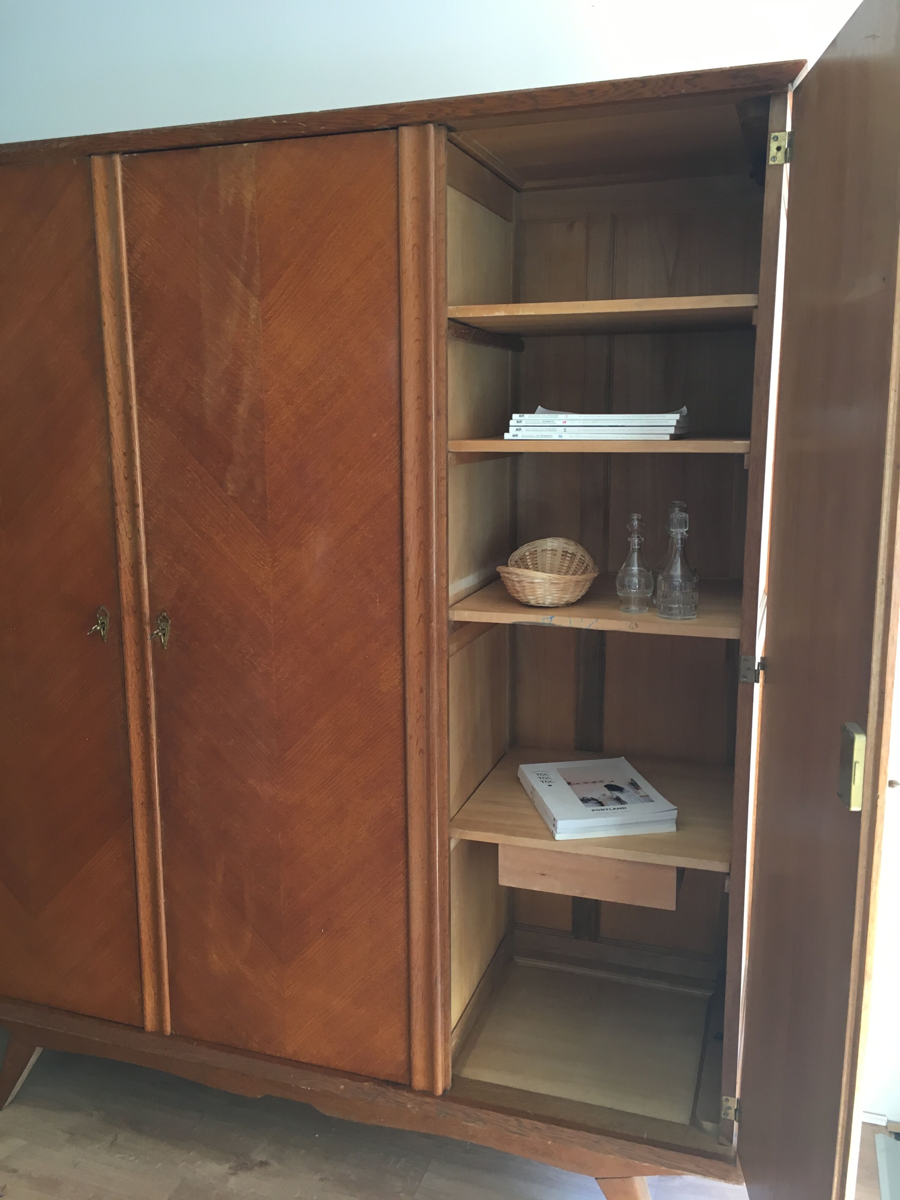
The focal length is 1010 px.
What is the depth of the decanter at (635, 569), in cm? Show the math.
Opposite edges: (634, 513), (634, 613)
Real size ≈ 17.9 cm
Apparent size = 613 - 513 = 100 px
Distance from the camera = focal length · real size / apparent size = 1010 · 17.9 / 100 = 180.8 cm
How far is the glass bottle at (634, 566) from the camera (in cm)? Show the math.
Opposite edges: (635, 512), (634, 613)
Real size ≈ 18.0 cm
Apparent size = √((635 - 634)² + (613 - 512)²) = 101 px
Distance from the camera = focal length · real size / apparent size = 1010 · 18.0 / 101 = 180.0 cm
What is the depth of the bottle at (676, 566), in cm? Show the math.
Opposite edges: (683, 501), (674, 618)
Real size ≈ 21.7 cm
Apparent size = √((683 - 674)² + (618 - 501)²) = 117 px
Distance from the camera = focal length · real size / apparent size = 1010 · 21.7 / 117 = 187.3 cm
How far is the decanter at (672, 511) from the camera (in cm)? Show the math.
Opposite edges: (680, 499), (658, 606)
Real size ≈ 20.2 cm
Apparent size = √((680 - 658)² + (606 - 499)²) = 109 px
Distance from the camera = focal length · real size / apparent size = 1010 · 20.2 / 109 = 187.2 cm
